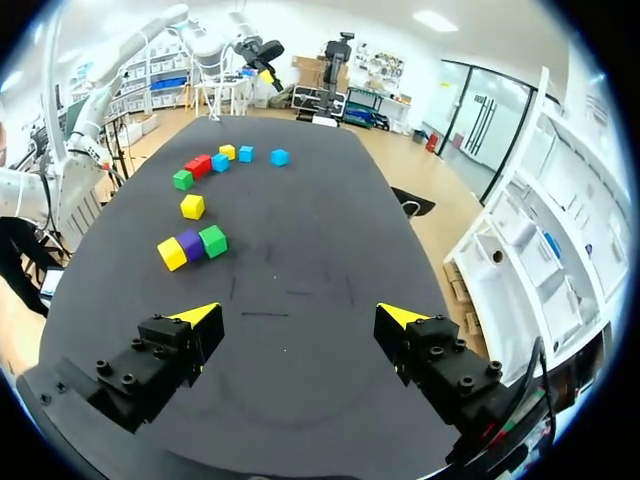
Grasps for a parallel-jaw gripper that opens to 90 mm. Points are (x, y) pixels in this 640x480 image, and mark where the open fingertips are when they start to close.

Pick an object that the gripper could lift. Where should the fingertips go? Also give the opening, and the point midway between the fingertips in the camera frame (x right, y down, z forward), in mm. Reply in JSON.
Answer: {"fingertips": [[169, 181], [198, 185]], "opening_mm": 79, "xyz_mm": [-257, -103, 383]}

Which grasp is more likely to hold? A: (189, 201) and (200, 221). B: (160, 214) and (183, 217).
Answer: A

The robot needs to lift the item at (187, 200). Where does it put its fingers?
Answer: [[172, 219], [214, 202]]

